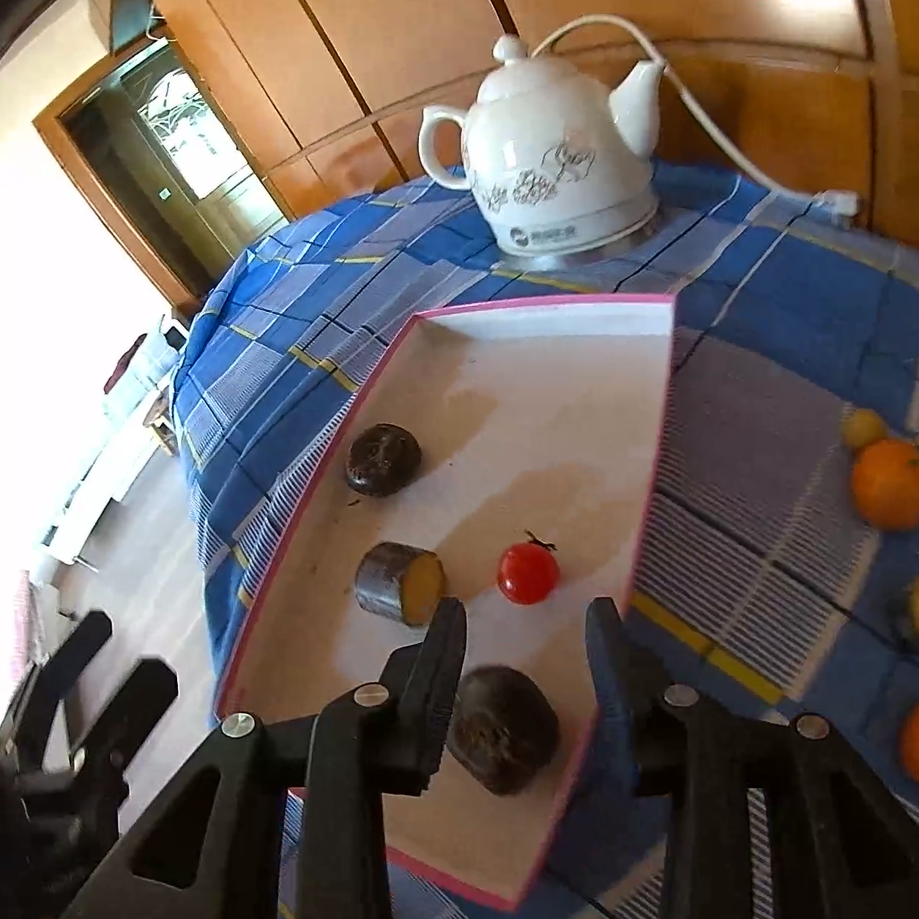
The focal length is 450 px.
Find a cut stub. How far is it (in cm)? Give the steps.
Location: (401, 584)
Edge pixels: (387, 618), (413, 546)
Size in pixels = √((413 − 387)² + (618 − 546)²) = 77 px
Real size ≈ 3.3 cm
Distance = focal length × real size ÷ size in pixels = 450 × 3.3 ÷ 77 = 19.3 cm
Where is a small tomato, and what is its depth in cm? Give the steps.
Location: (528, 573)
Edge pixels: (512, 602), (544, 542)
Size in pixels = √((544 − 512)² + (602 − 542)²) = 68 px
Real size ≈ 2.8 cm
Distance = focal length × real size ÷ size in pixels = 450 × 2.8 ÷ 68 = 18.5 cm
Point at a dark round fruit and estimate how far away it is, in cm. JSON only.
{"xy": [504, 733], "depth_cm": 14.0}
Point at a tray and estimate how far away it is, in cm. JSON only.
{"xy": [535, 308], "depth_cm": 26.9}
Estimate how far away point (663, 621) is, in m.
0.176
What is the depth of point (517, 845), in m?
0.140
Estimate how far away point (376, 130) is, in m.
0.589
